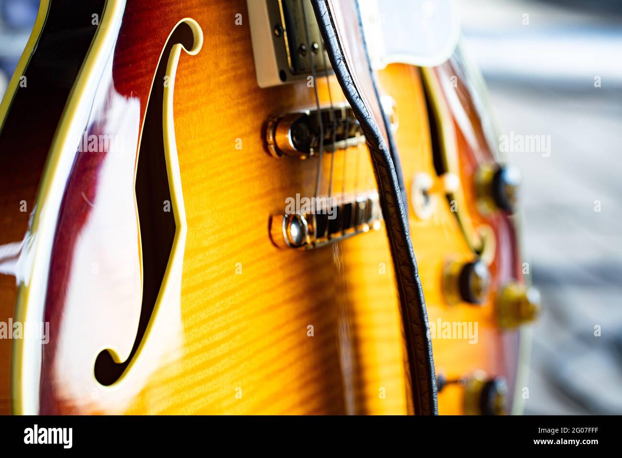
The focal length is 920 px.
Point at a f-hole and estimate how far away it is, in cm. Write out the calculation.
Position in the image: (151, 209)
Opposite edges: (112, 383), (182, 22)
Apparent size = sqrt((182 - 112)**2 + (383 - 22)**2) = 368 px
True size ~ 15.5 cm
Distance = focal length * true size / apparent size = 920 * 15.5 / 368 = 38.8 cm
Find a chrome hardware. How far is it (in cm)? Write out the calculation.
Position in the image: (327, 223)
Opposite edges: (271, 236), (380, 211)
Apparent size = sqrt((380 - 271)**2 + (236 - 211)**2) = 112 px
True size ~ 5.6 cm
Distance = focal length * true size / apparent size = 920 * 5.6 / 112 = 46.0 cm
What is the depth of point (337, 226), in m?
0.463
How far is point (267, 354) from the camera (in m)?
0.439
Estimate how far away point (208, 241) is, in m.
0.411
